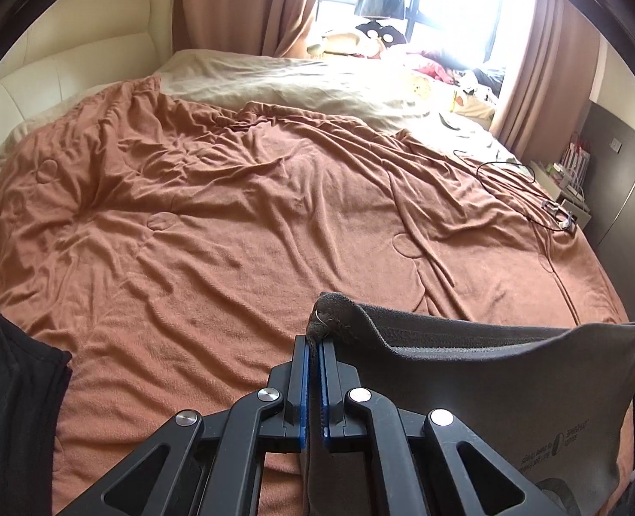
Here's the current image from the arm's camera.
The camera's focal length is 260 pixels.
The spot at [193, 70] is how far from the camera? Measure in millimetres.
708 millimetres

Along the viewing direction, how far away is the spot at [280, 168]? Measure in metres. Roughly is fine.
0.44 metres

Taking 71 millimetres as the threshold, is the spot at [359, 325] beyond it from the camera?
yep

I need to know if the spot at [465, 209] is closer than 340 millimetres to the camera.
nope

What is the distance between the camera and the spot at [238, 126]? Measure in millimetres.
564 millimetres

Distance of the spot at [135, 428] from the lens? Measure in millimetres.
153 millimetres

